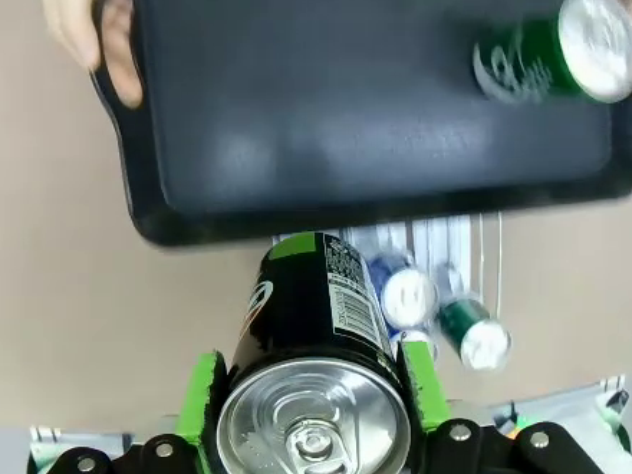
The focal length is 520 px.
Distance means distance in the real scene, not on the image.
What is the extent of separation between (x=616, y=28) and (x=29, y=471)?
96.3 cm

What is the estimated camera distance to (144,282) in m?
0.565

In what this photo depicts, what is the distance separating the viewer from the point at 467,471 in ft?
0.313

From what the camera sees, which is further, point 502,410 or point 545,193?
point 502,410

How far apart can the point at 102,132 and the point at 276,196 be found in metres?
0.271

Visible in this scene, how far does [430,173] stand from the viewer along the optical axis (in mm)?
370

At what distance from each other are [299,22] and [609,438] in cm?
79.6

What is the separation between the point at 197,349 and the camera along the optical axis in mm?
586

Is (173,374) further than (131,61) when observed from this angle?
Yes

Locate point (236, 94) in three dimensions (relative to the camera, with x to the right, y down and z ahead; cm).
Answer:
(-5.5, -10.0, 35.3)

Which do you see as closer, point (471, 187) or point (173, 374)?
point (471, 187)

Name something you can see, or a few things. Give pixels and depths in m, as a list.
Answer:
- can (315, 378): 0.126 m
- tray (359, 71): 0.351 m

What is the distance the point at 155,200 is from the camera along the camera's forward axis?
0.361 m

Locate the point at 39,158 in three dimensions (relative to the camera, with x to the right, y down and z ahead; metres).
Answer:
(-0.311, -0.089, 0.525)

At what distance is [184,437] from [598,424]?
34.63 inches

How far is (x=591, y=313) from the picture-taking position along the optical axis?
2.040 ft

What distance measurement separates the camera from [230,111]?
355mm

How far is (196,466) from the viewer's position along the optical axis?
102 millimetres
